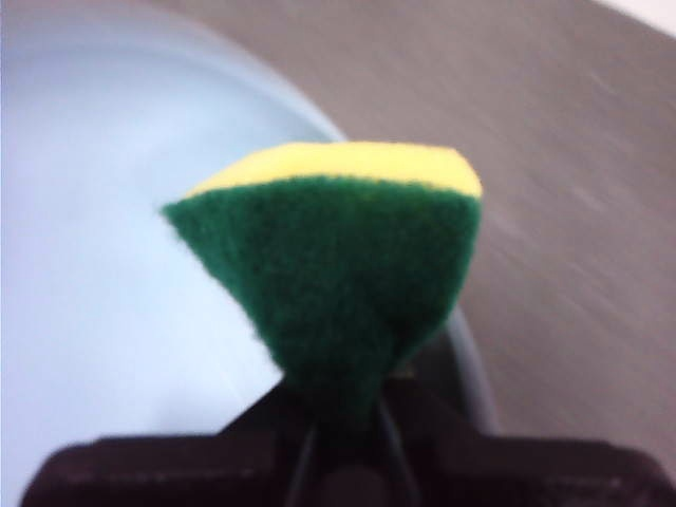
From this vantage point, how far off is point (622, 296)? Use a full sentence.
The distance between the lens and point (622, 296) is 38.4 cm.
Find the distance between the cloth located at (338, 274) and the camera. Use a full sentence.
From the viewpoint of this photo, the cloth located at (338, 274) is 8.6 cm away.
Can you tell me which is farther away, point (614, 442) or point (209, 257)? Use a full sentence.
Between point (209, 257) and point (614, 442), the one that lies farther from the camera is point (614, 442).
Can you tell how far point (480, 491) is from the camera? Use a full sentence.
Point (480, 491) sits 5.4 cm from the camera.
Could you estimate how far point (510, 73) is from the camera? Use a full sentence.
From where the picture was taken, point (510, 73) is about 48.3 cm away.
Tell me if point (307, 300) is farther away than point (508, 256). Return a boolean.
False
Roughly how far is the cloth located at (338, 274) from point (480, 491) in the actual scene? Use a full sentence.
Going straight from the cloth located at (338, 274) to point (480, 491) covers 4.3 cm.
